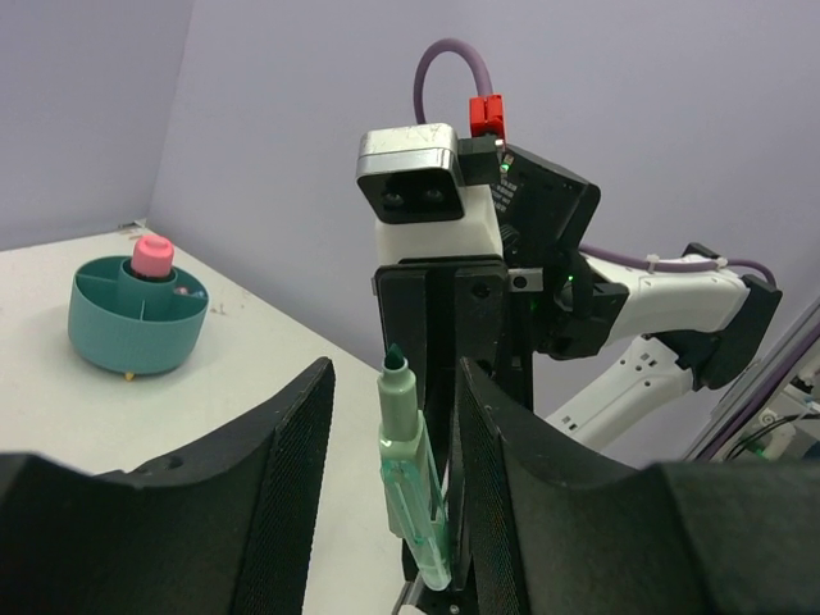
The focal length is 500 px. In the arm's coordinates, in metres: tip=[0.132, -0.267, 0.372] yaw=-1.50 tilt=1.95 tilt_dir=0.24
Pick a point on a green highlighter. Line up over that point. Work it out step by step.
Green highlighter: pixel (417, 518)
Spot straight below the gripper: below the picture
Gap right in the picture ≈ 0.025 m
Gap up in the picture ≈ -0.006 m, after correcting for the viewing angle (in raw pixels, the point is above the landing spot)
Picture right, in the arm's axes = (cos(yaw), sin(yaw)) = (cos(-1.50), sin(-1.50)) = (0.071, -0.997)
Picture up, in the arm's axes = (-sin(yaw), cos(yaw)) = (0.997, 0.071)
Move = gap right · picture right + gap up · picture up = 0.025 · (0.071, -0.997) + (-0.006) · (0.997, 0.071) = (-0.004, -0.025) m
Goal = tip + move = (0.132, -0.267) + (-0.004, -0.025) = (0.128, -0.292) m
Distance to move = √((-0.004)² + (-0.025)²) = 0.025 m
Lined up already (within 0.02 m)? 0.025 ≥ 0.02, so no
